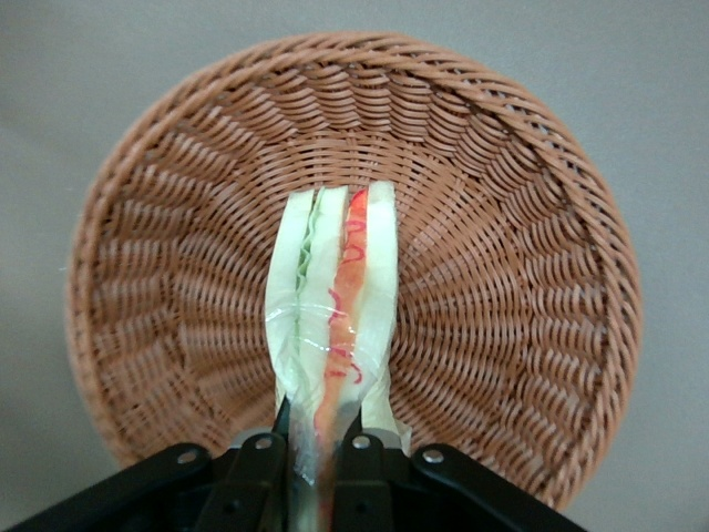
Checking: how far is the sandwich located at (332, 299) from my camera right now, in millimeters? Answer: Looks like 152 millimeters.
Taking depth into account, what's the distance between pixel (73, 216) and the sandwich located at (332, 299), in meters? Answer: ~0.219 meters
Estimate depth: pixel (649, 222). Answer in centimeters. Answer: 25.0 centimeters from the camera.
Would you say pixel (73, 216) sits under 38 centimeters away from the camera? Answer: Yes.
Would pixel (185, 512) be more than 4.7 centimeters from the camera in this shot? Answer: Yes.
